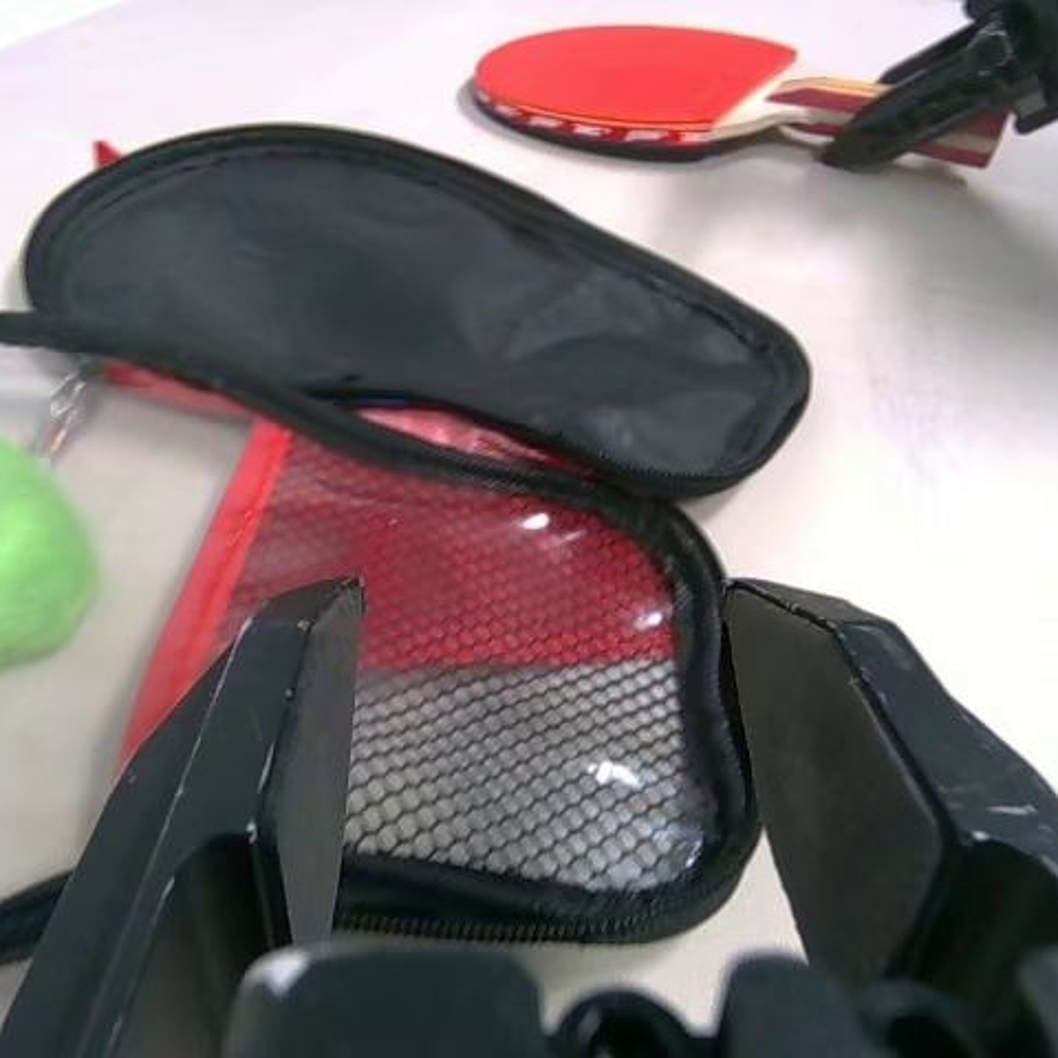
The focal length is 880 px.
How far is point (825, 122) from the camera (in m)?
0.363
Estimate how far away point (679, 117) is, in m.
0.377
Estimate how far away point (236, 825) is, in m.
0.062
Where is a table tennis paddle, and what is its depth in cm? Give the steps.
Pixel: (662, 93)
Opposite edges: (472, 93), (880, 93)
Apparent size = 880 - 472 = 408 px
Real size ~ 17.6 cm
Distance from the camera = focal length * real size / apparent size = 880 * 17.6 / 408 = 38.0 cm
